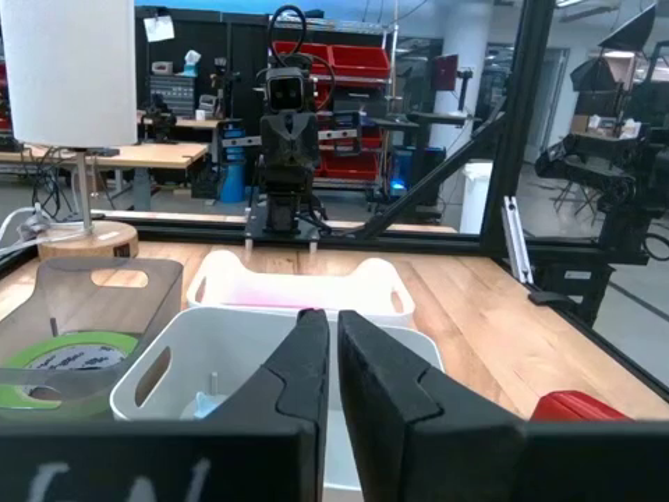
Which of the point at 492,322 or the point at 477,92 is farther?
the point at 477,92

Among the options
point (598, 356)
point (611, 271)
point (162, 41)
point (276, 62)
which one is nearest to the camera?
point (598, 356)

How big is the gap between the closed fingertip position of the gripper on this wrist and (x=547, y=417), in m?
0.31

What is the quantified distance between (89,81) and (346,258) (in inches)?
17.40

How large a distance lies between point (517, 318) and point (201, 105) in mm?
4534

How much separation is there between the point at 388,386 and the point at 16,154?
91.89 inches

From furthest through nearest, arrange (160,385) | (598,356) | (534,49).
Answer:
(534,49)
(598,356)
(160,385)

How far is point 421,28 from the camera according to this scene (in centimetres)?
439.1

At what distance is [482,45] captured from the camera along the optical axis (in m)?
4.01

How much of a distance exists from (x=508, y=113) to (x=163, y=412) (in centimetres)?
67.3

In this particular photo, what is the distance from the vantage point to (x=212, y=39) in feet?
14.71

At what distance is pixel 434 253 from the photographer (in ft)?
2.61

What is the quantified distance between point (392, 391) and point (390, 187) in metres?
3.80

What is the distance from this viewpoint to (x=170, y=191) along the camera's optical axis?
11.275 feet

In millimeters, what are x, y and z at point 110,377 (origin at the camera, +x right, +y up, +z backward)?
(-141, -79, -270)

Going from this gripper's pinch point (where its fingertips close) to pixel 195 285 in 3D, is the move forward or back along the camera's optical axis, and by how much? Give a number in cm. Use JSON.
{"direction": "forward", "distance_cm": 28.5}

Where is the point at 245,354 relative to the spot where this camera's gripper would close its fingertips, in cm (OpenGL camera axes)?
(-7.2, -6.4, -24.9)

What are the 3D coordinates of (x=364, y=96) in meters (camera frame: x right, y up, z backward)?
(0.282, 1.507, -4.472)

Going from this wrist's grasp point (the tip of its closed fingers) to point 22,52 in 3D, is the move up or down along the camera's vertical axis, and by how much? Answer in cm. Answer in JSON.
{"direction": "up", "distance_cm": 25.8}

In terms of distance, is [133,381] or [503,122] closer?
[133,381]

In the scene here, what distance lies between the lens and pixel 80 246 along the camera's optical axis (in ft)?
1.97

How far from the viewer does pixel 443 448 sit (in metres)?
0.05

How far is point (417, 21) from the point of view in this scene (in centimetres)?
438.6

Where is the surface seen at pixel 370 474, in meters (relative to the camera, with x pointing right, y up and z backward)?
(0.006, -0.039, -0.080)

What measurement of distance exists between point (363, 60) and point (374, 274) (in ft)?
14.45

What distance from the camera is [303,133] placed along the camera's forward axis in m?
0.54

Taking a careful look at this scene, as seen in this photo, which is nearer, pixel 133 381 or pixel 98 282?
pixel 133 381
